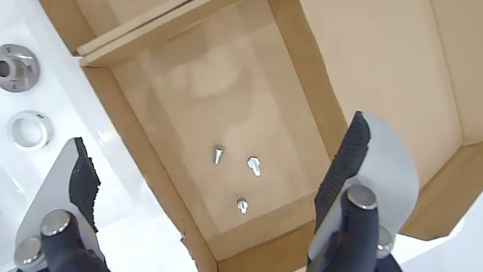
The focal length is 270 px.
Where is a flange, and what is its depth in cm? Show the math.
Location: (14, 66)
Edges: (14, 44), (14, 92)
Span in the image = 92 - 44 = 48 px
True span ≈ 5.5 cm
Depth = focal length · true span / span in the image = 270 · 5.5 / 48 = 30.9 cm
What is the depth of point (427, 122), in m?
0.33
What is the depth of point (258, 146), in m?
0.34
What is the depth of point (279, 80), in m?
0.32
